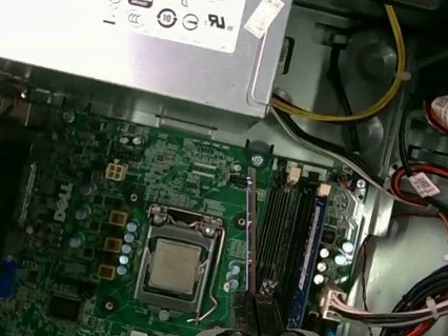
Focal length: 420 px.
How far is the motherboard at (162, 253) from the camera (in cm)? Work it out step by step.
Real size ≈ 20.8 cm
Edge pixels: (17, 227), (321, 283)
Size in the image = sqrt((321 - 17)^2 + (283 - 227)^2) = 309 px
Depth = focal length * real size / size in the image = 420 * 20.8 / 309 = 28.3 cm
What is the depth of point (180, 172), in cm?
28.5
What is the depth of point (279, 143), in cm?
29.6
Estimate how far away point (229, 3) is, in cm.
14.4
